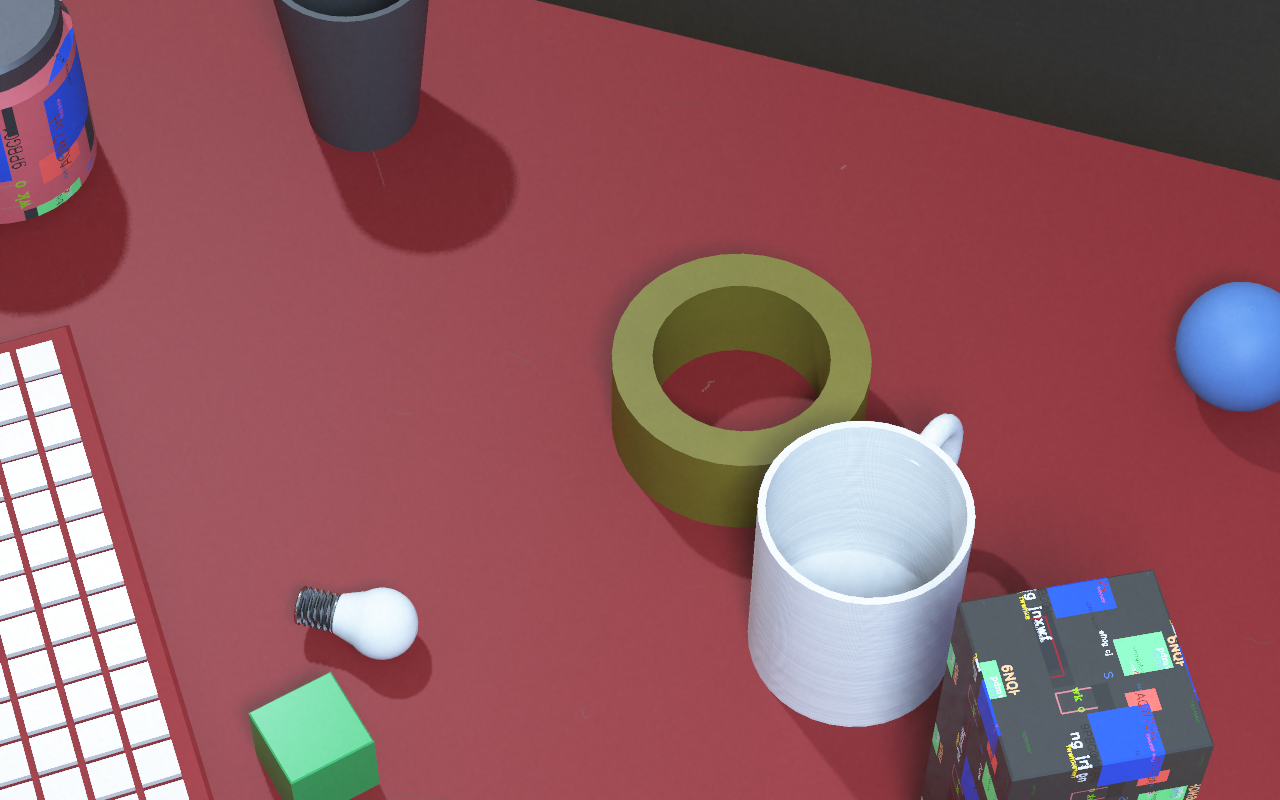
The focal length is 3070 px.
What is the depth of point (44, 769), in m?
1.229
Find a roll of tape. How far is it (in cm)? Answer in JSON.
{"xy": [718, 321], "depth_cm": 135.1}
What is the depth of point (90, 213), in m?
1.410
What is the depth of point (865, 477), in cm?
125.9
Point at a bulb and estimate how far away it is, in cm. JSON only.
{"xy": [361, 619], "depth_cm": 125.9}
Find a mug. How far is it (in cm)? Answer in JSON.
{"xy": [864, 544], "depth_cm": 130.1}
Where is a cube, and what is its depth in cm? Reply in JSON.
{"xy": [315, 744], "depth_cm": 121.5}
